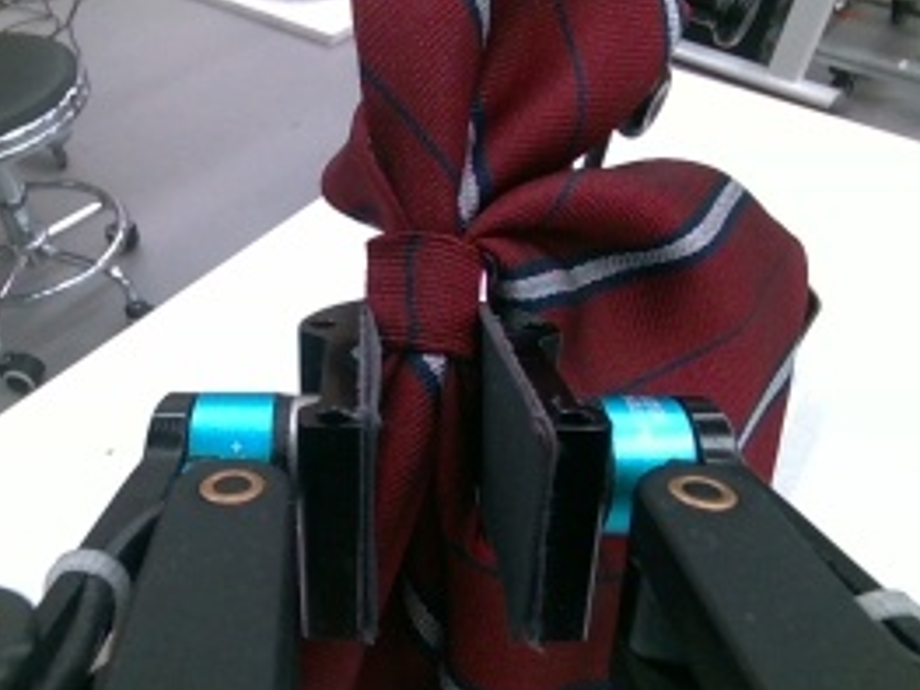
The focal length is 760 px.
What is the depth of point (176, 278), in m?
1.357
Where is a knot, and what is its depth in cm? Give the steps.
Pixel: (425, 271)
Edge pixels: (425, 236), (425, 352)
Apparent size = 352 − 236 = 116 px
Physical size ≈ 1.5 cm
Distance from the camera = focal length × physical size / apparent size = 760 × 1.5 / 116 = 9.8 cm
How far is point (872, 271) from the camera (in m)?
0.384
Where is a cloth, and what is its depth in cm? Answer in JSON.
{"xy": [515, 8], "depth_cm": 9.6}
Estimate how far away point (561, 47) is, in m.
0.097
